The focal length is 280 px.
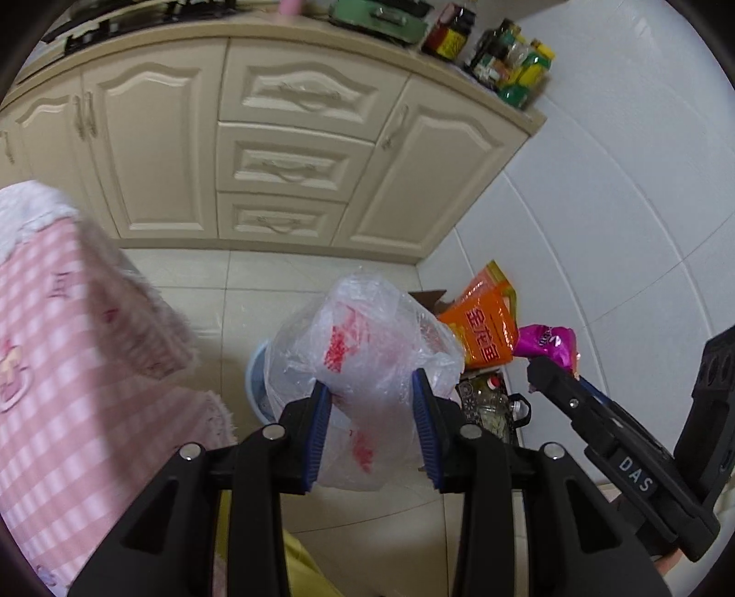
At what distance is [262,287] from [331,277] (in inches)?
10.34

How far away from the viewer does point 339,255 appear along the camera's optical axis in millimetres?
1082

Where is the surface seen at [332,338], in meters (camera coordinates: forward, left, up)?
(0.105, 0.014, -0.012)

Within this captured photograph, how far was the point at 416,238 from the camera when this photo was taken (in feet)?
3.439

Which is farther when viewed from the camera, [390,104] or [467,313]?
[467,313]

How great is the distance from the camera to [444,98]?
0.532m

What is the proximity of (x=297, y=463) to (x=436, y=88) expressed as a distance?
72.9 cm

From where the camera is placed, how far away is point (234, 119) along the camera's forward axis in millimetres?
497

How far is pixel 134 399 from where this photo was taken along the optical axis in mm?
135

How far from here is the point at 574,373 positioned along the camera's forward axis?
0.434ft

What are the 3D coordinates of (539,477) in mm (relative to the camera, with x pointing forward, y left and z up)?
(56, -46, -46)

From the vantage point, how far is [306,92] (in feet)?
1.588

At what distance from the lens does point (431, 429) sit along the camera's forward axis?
0.081 metres

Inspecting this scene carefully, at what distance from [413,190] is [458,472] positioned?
0.868 metres

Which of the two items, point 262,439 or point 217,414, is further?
point 217,414

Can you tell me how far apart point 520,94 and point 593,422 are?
0.844 metres

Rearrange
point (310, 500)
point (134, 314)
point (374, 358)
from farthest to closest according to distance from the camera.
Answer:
point (310, 500) > point (134, 314) > point (374, 358)
